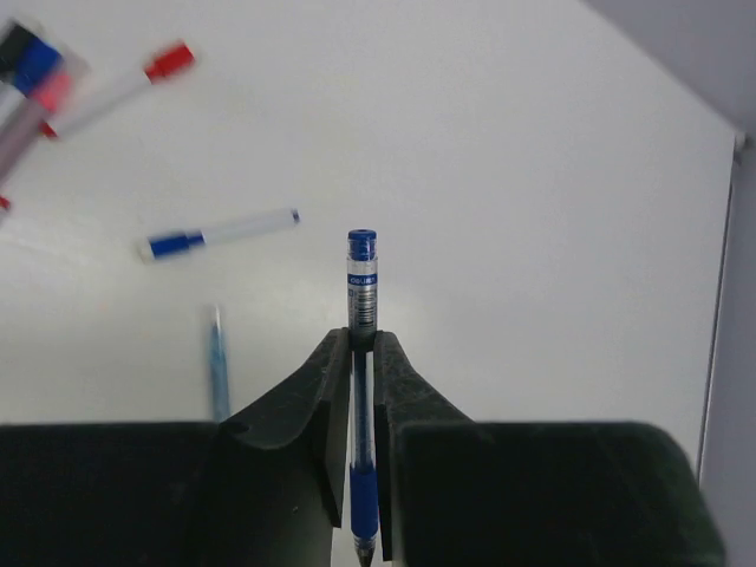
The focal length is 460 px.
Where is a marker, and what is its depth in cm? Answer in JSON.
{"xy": [177, 58], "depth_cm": 30.7}
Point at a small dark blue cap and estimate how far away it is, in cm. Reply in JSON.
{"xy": [40, 58], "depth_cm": 26.9}
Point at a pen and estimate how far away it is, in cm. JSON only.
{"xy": [360, 251], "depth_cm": 13.0}
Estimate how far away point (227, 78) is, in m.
0.329
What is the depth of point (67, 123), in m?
0.281
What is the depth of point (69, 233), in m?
0.282
